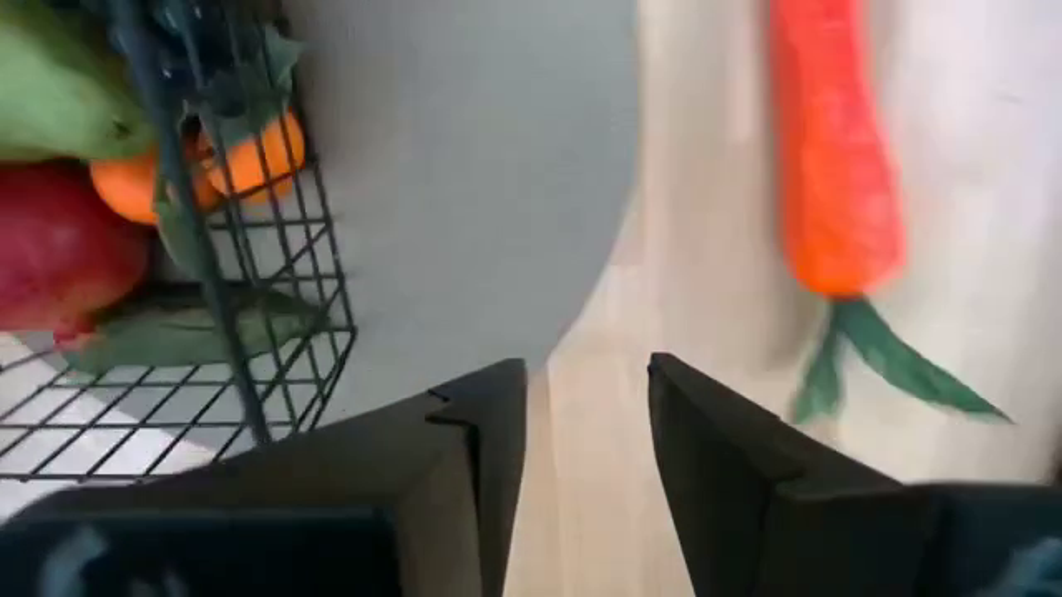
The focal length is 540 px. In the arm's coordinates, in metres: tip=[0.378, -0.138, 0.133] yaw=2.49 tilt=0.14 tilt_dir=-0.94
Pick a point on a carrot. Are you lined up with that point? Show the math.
Carrot: at (832, 166)
Where the gripper would land: (592, 273)
Error right in the picture ≈ 0.074 m
Error up in the picture ≈ 0.039 m
Picture right, in the arm's axes = (cos(yaw), sin(yaw)) = (cos(2.49), sin(2.49)) = (-0.795, 0.606)
Picture up, in the arm's axes = (-sin(yaw), cos(yaw)) = (-0.606, -0.795)
Move = error right · picture right + error up · picture up = 0.074 · (-0.795, 0.606) + 0.039 · (-0.606, -0.795) = (-0.082, 0.014) m
New position = tip + move = (0.378, -0.138) + (-0.082, 0.014) = (0.296, -0.124) m
Length of the move = √((-0.082)² + 0.014²) = 0.083 m
Lined up (within 0.02 m)? 0.083 ≥ 0.02, so no
